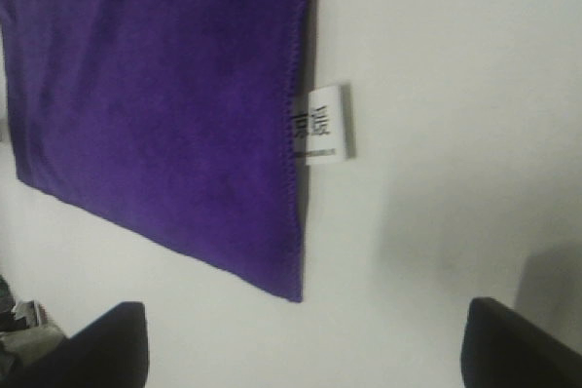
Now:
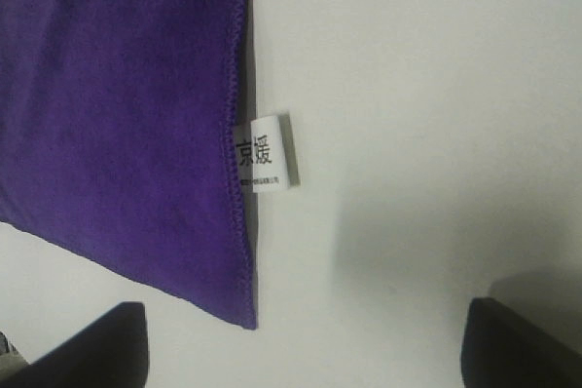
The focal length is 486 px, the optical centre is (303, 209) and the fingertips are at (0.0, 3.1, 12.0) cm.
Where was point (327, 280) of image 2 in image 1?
[374, 256]
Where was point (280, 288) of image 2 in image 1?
[328, 262]
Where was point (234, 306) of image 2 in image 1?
[280, 280]
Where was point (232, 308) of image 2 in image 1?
[278, 281]
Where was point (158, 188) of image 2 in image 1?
[208, 160]
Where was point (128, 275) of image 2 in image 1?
[173, 247]
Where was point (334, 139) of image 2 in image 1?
[395, 111]
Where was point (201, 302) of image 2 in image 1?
[247, 275]
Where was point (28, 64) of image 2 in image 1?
[80, 37]
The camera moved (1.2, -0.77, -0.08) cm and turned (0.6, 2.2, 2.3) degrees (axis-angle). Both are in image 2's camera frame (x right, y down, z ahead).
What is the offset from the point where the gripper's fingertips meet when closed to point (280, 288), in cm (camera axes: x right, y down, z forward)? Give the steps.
In image 1: (328, 262)
Lens distortion: small
Without the rotation = (328, 262) rotated by (-0.6, -2.2, -2.3) degrees = (312, 266)
Disparity in x = 312 - 280 = 32 px
Pixels from centre = 312 - 303 = 9 px
Depth = (focal length * move right - pixels from centre * move ahead) / disparity = (486 * 1.2 - 9 * (-0.08)) / 32 = (583.2 - (-0.72)) / 32 = 583.92 / 32 = 18.2 cm
Right of the camera = (x - centre x) * depth / focal length = (280 - 303) * 18.2 / 486 = -0.9 cm
Down from the camera = (y - centre y) * depth / focal length = (288 - 209) * 18.2 / 486 = 3.0 cm
From the fingertips = (right, down, depth) - fingertips = (-0.9, 3.0, 18.2) - (0.0, 3.1, 12.0) = (-0.9, -0.1, 6.2) cm
Would closing now pinch that exact spot? no
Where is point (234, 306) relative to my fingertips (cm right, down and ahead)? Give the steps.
In image 1: (280, 280)
Lens distortion: small
Without the rotation = (280, 280) rotated by (-0.6, -2.2, -2.3) degrees = (264, 287)
Disparity in x = 264 - 234 = 30 px
Pixels from centre = 264 - 303 = -39 px
Depth = (focal length * move right - pixels from centre * move ahead) / disparity = (486 * 1.2 - (-39) * (-0.08)) / 30 = (583.2 - 3.12) / 30 = 580.08 / 30 = 19.3 cm
Right of the camera = (x - centre x) * depth / focal length = (234 - 303) * 19.3 / 486 = -2.7 cm
Down from the camera = (y - centre y) * depth / focal length = (306 - 209) * 19.3 / 486 = 3.9 cm
From the fingertips = (right, down, depth) - fingertips = (-2.7, 3.9, 19.3) - (0.0, 3.1, 12.0) = (-2.7, 0.8, 7.3) cm
Would closing now pinch that exact spot? no
